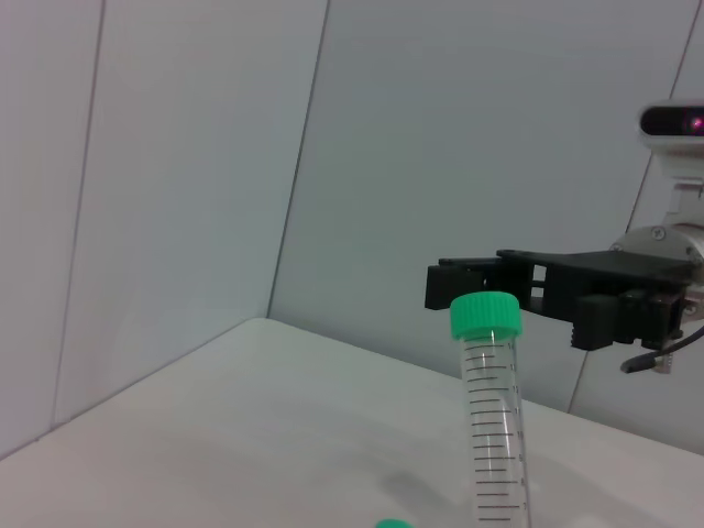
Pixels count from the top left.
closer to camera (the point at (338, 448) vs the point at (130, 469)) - The point at (130, 469)
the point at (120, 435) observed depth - 51 cm
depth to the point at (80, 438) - 50 cm
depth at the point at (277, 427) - 58 cm
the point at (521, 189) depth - 75 cm
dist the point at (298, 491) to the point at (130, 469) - 12 cm
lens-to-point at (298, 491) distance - 50 cm
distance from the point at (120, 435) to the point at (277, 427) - 13 cm
